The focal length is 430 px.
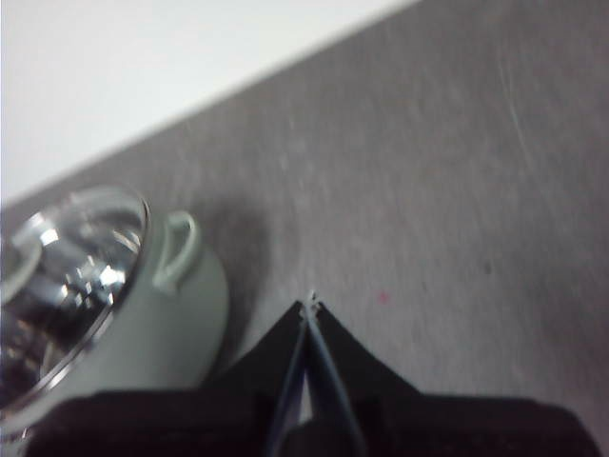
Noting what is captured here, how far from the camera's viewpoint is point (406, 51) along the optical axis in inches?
23.05

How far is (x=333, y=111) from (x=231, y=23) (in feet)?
0.797

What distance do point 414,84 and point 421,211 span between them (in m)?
0.205

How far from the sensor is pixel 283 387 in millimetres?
81

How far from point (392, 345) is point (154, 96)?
0.631 m

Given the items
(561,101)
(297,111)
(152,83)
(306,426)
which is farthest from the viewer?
(152,83)

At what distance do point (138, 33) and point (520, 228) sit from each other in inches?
24.62

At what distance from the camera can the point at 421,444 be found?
0.174 ft

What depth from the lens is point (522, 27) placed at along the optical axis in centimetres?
50.3

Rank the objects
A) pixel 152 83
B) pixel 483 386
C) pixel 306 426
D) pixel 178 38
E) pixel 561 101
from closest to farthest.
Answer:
pixel 306 426 → pixel 483 386 → pixel 561 101 → pixel 178 38 → pixel 152 83

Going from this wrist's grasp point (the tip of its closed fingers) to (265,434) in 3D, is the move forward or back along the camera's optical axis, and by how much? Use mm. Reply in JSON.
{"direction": "back", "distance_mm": 69}

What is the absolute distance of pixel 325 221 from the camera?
46.3 cm

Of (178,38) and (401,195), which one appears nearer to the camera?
(401,195)

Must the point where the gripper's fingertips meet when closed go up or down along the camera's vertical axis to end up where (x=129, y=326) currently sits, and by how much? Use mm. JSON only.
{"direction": "down", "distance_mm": 48}

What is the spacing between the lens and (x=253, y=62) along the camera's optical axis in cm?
72.5

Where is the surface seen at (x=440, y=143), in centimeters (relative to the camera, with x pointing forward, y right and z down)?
(45.3, 13.5, -8.8)

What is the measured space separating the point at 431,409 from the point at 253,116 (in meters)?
0.658

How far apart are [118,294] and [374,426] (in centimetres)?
30.4

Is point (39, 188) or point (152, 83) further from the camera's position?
point (39, 188)

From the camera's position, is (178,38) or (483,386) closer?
(483,386)

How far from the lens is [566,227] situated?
337mm

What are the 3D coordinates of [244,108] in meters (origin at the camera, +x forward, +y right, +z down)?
(0.709, -0.112, -0.197)

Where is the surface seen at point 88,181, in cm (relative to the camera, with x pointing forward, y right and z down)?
(80.5, -41.7, -8.5)

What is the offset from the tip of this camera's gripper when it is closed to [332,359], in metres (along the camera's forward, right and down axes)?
(-0.042, 0.004, 0.002)

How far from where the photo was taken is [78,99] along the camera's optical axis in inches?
29.79

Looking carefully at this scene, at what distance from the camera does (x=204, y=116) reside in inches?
29.83

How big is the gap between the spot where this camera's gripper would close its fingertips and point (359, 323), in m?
0.247
